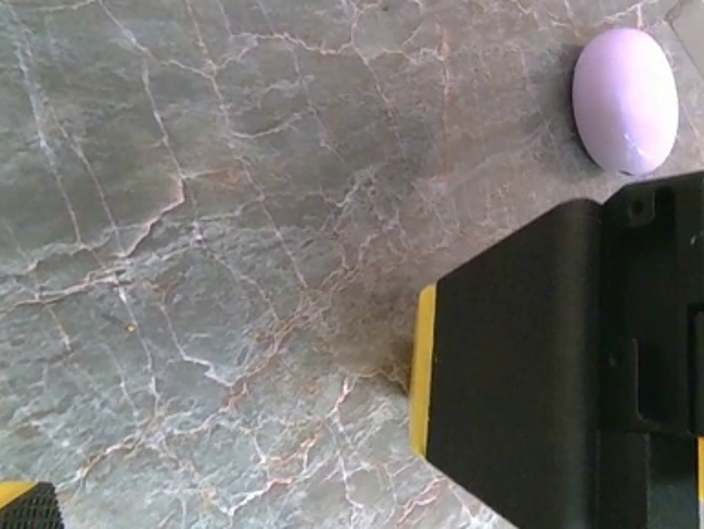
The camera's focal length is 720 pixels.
[request] ok so the point at 165,484 and the purple case near 626,101, which one is further away from the camera in this shot
Answer in a sentence.
[reply] Of the point at 165,484 and the purple case near 626,101, the camera is farther from the purple case near 626,101.
[request] ok so the point at 337,125 and the point at 48,233, which one is further away from the camera in this shot
Answer in a sentence.
[reply] Of the point at 337,125 and the point at 48,233, the camera is farther from the point at 337,125.
[request] ok so the point at 666,520 and the point at 269,233, which one is further away from the camera in this shot
Answer in a sentence.
[reply] Of the point at 666,520 and the point at 269,233, the camera is farther from the point at 269,233.
[request] From this vantage point, how far off is the point at 523,293? Answer in a sentence.
[reply] The distance between the lens and the point at 523,293 is 0.128 m.
[request] Depth of the point at 134,291 from the viewer? Answer in a sentence.
[reply] The range from the camera to the point at 134,291 is 0.134 m.
[request] How distant is the purple case near 626,101 from the point at 337,125? Answer in a sentence.
[reply] The 3D distance between the point at 337,125 and the purple case near 626,101 comes to 0.107 m.
[request] how far is it the point at 165,484 to the point at 48,233
Answer in a sentence.
[reply] In the real scene, the point at 165,484 and the point at 48,233 are separated by 0.050 m, point to point.
[request] What is the Euclidean distance between the point at 666,520 and the point at 523,293? Answer in a sentence.
[reply] The estimated distance from the point at 523,293 to the point at 666,520 is 0.044 m.
